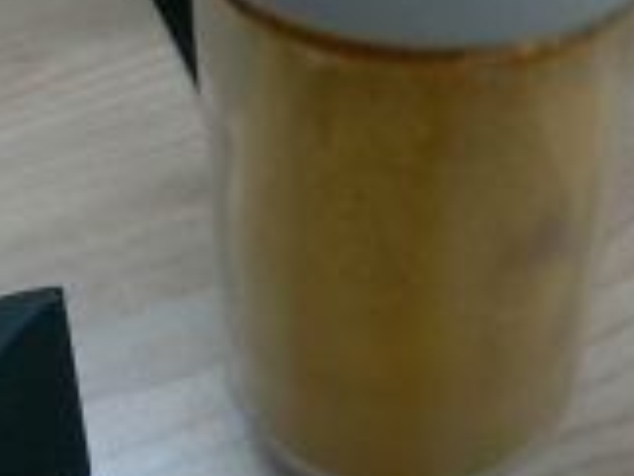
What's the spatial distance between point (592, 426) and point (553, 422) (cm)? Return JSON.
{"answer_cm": 1.3}
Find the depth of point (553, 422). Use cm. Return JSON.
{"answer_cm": 16.3}
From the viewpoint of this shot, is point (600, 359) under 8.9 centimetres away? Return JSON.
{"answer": false}
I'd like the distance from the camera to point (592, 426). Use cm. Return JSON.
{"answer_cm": 17.1}
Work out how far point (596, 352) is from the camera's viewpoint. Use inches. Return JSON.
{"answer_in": 7.2}
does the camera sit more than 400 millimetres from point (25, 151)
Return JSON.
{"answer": false}
